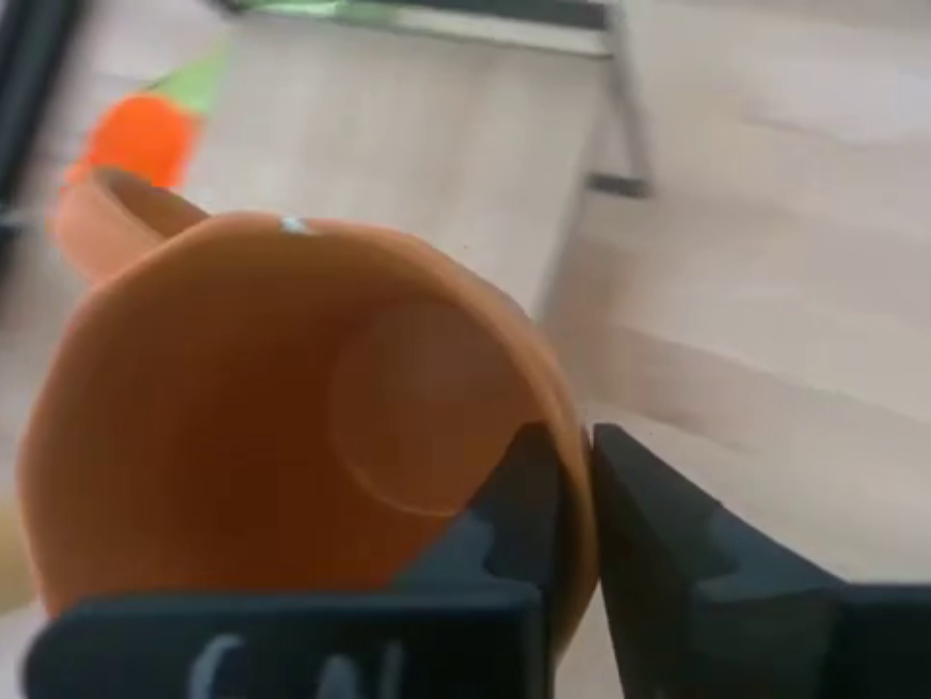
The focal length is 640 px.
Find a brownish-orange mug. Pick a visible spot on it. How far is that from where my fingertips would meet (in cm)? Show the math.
Where the fingertips would meet: at (582, 459), depth ≈ 10.9 cm
Brownish-orange mug: at (317, 486), depth ≈ 15.6 cm
Forward = object depth - fingertip depth = 15.6 - 10.9 = 4.7 cm
Right of the fingertips ≈ -6.1 cm
Down from the fingertips ≈ 1.5 cm
Distance = √(forward² + right² + down²) = √(4.7² + (-6.1)² + 1.5²) = 7.8 cm
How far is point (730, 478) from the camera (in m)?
0.357
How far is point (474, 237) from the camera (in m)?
0.262
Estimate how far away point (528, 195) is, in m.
0.258
